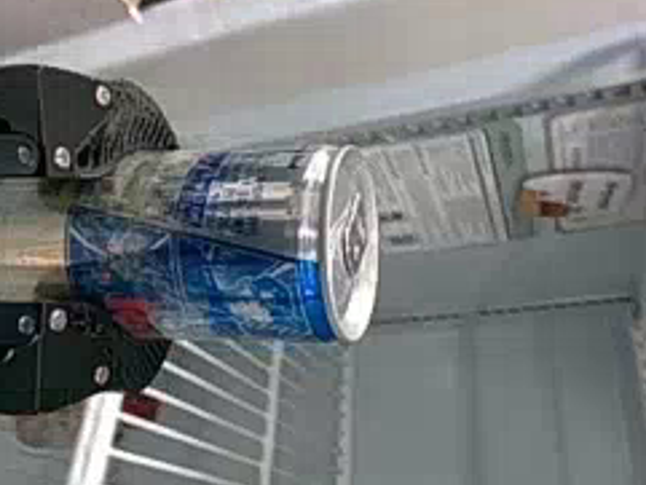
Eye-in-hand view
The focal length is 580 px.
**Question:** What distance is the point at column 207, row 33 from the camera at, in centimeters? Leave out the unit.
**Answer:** 30.6

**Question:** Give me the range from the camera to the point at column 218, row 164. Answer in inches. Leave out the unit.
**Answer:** 6.1

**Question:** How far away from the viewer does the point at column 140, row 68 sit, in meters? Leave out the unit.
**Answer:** 0.326

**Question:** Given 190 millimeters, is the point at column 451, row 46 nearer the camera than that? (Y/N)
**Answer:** N

